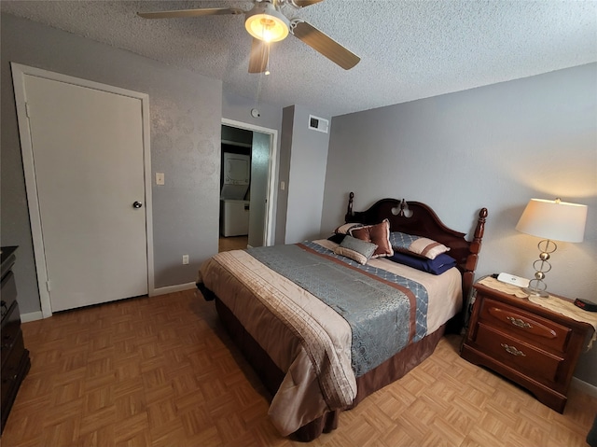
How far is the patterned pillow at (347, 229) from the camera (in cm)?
298.4
